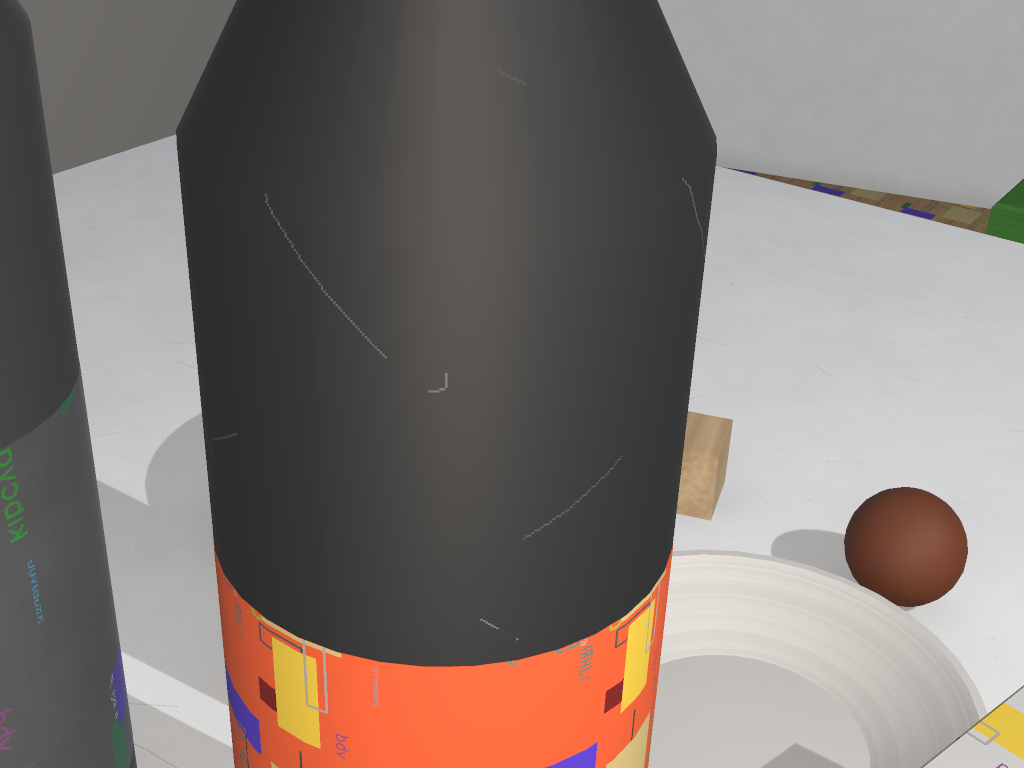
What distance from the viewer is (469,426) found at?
0.198m

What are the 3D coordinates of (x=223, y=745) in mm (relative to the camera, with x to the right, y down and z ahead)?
(-90, 112, 414)

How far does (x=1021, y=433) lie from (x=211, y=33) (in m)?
0.693

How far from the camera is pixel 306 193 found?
18.5cm

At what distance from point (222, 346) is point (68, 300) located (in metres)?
0.101

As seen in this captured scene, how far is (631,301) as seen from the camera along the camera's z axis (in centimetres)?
19.9

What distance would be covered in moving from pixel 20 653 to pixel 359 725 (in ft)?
0.347

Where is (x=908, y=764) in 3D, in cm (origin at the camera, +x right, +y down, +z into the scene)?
(12.0, 11.5, 40.4)

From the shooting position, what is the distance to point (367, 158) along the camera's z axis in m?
0.183

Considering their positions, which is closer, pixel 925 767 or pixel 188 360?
pixel 925 767

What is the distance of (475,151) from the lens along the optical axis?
7.16 inches

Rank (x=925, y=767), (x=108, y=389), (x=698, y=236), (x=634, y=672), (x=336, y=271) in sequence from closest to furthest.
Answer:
(x=336, y=271), (x=698, y=236), (x=634, y=672), (x=925, y=767), (x=108, y=389)

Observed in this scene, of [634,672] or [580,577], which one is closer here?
[580,577]

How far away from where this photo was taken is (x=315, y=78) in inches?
7.29

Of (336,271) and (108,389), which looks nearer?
(336,271)

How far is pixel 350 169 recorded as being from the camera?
7.21 inches

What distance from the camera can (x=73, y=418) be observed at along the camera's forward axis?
296 millimetres

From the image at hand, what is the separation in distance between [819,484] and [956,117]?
228.4 cm

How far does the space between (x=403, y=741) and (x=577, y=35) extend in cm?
12.1

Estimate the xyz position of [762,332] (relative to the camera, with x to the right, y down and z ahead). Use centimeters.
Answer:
(12.7, -2.6, 67.5)

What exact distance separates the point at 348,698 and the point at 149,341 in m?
0.450

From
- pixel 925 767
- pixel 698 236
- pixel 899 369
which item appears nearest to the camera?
pixel 698 236

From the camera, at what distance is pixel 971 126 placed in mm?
2633
